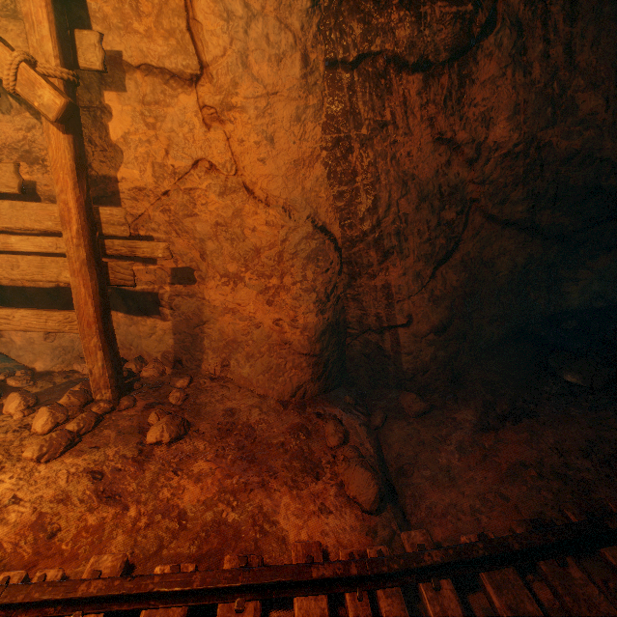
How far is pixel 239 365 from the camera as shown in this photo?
3641 mm

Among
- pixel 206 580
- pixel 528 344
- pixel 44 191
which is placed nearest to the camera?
pixel 206 580

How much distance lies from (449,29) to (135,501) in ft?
15.1

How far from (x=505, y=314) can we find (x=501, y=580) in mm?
2938

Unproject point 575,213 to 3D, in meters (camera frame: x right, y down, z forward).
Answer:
(3.11, -1.10, 3.58)

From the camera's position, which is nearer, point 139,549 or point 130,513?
point 139,549

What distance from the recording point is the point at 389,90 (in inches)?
109

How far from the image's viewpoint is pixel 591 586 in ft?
5.82

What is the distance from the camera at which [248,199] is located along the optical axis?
10.5ft

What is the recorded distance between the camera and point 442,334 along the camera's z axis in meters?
3.47

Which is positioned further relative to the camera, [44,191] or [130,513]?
[44,191]

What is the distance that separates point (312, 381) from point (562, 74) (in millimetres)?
3861

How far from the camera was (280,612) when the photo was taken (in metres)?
1.82

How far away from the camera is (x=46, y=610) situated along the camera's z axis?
167 cm

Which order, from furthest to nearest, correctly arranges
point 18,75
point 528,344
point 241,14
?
point 528,344, point 241,14, point 18,75

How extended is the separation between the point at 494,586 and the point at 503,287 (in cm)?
309

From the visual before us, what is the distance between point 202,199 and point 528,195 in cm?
355

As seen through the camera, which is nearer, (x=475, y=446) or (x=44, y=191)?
(x=475, y=446)

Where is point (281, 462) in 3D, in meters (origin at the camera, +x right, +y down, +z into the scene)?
(-0.25, 1.40, 2.82)

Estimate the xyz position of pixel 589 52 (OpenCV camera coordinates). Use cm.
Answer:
(257, -234, 282)

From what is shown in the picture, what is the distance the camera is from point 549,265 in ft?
12.9

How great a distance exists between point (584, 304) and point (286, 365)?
4.28m

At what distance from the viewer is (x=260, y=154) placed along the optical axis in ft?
9.97
